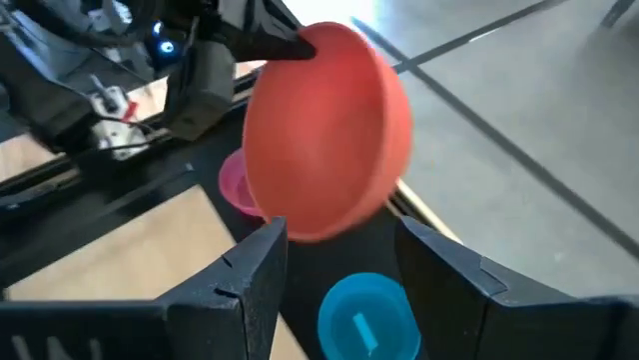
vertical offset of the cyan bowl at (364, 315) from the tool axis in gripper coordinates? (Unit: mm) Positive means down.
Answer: 259
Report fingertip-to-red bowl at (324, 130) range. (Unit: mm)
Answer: 188
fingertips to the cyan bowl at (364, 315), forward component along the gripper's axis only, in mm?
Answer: 241
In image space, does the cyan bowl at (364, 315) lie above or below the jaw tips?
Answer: below
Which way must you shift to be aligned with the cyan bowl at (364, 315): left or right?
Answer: right
